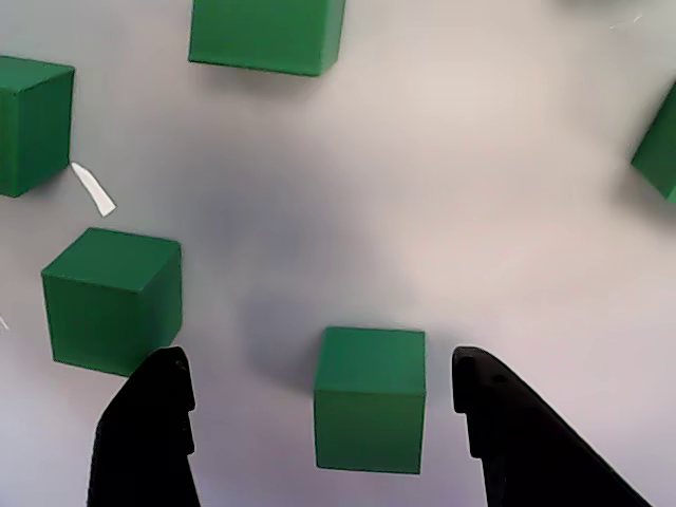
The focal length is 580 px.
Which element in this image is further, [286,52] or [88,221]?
[88,221]

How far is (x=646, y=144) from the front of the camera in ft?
0.32

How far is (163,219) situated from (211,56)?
0.145ft

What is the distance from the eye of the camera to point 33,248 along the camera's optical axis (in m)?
0.12

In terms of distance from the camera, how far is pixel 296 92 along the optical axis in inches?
4.03

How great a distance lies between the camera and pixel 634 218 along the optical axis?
4.20 inches

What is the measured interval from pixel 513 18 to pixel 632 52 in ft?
0.08

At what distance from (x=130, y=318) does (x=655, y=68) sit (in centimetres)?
10.8

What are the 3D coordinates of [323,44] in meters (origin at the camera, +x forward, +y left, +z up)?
(0.082, 0.008, 0.031)

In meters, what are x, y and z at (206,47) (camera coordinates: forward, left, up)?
(0.081, 0.027, 0.031)

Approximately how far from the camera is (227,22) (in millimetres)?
79

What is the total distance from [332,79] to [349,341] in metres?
0.05

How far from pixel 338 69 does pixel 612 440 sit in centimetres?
11.2

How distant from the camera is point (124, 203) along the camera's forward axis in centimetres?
11.3

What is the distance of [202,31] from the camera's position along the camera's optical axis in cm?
8.0

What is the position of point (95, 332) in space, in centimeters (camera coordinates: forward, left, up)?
(9.5, 5.3, -1.5)

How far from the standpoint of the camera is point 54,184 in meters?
0.11

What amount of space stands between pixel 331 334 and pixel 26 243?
0.266ft

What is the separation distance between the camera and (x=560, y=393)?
128 millimetres
